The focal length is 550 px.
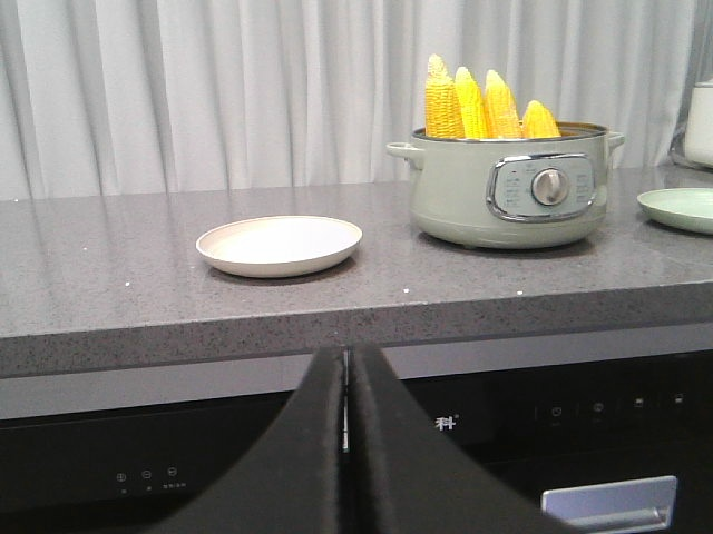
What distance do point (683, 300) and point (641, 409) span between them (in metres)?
0.134

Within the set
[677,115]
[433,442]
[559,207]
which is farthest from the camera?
[677,115]

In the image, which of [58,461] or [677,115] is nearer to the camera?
[58,461]

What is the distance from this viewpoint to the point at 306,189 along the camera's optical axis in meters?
1.079

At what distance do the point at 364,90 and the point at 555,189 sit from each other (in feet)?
1.918

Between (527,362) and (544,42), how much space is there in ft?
2.554

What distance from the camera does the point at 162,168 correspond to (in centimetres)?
109.3

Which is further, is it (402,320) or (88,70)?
(88,70)

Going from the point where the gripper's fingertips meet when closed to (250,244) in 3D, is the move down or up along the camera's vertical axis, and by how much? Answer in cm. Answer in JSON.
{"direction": "up", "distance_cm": 3.0}

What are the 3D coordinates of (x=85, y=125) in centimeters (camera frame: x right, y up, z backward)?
(-48.8, 22.7, -105.8)

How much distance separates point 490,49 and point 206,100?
0.566m

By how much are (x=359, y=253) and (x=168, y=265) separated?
228mm

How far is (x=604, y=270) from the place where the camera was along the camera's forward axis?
0.591 m

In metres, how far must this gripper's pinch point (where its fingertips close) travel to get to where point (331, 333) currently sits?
0.405

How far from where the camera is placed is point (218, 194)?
106.9 centimetres

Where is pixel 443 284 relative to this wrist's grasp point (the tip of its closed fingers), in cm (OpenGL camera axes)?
(10.3, -1.1, -44.8)

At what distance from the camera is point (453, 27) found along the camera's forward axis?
1.056 m

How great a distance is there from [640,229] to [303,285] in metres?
0.463

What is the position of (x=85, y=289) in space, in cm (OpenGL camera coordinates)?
(-27.3, -4.8, -59.2)

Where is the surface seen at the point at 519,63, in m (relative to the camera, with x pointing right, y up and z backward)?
(0.347, 0.356, -1.094)

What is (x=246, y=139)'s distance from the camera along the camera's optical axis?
3.566 feet

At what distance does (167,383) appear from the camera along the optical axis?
0.527 metres

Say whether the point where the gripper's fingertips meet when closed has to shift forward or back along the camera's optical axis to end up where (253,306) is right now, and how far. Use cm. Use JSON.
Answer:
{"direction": "forward", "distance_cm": 40.9}

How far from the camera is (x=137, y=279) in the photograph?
0.617m

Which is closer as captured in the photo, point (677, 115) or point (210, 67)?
point (210, 67)

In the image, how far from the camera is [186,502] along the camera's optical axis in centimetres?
56.6

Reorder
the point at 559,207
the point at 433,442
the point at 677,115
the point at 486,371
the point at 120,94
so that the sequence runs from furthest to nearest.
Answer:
the point at 677,115 → the point at 120,94 → the point at 559,207 → the point at 486,371 → the point at 433,442
